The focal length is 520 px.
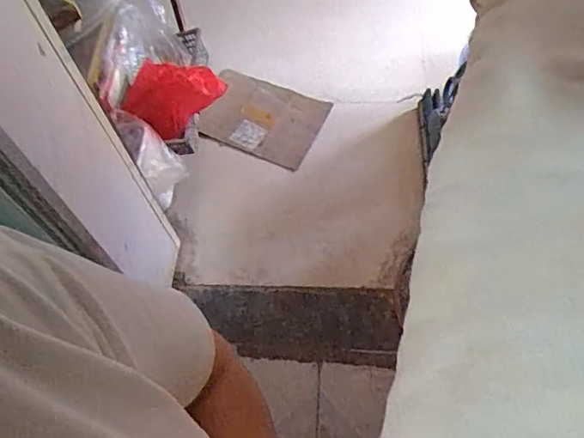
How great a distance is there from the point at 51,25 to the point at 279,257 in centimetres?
90.0

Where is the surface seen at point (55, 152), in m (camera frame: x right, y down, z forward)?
(-0.465, -0.131, 1.024)

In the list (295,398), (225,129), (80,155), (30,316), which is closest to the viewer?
(30,316)

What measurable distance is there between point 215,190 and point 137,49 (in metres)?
0.49

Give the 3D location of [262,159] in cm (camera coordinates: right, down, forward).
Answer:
(-9.9, -20.0, 174.6)

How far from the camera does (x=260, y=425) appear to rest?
40.2 cm

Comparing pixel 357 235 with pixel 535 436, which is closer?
pixel 535 436

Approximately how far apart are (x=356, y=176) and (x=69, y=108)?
93.3cm

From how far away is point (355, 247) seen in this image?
61.78 inches

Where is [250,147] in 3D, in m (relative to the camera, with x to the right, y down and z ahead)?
(-0.140, -0.241, 1.749)

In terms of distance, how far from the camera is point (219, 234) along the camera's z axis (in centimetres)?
162.1

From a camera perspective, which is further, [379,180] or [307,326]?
[379,180]

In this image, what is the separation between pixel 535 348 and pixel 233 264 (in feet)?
4.62

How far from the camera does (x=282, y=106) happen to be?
1.79 meters

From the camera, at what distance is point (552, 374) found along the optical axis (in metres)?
0.18

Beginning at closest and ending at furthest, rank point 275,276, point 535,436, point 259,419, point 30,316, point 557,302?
point 535,436
point 557,302
point 30,316
point 259,419
point 275,276

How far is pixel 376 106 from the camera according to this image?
1.84 meters

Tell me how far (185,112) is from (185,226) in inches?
14.47

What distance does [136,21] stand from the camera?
61.35 inches

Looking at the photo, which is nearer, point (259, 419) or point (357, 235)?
point (259, 419)

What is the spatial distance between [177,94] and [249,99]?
36.8 cm

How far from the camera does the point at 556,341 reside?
0.18 m

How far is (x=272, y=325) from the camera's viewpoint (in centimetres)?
148.6
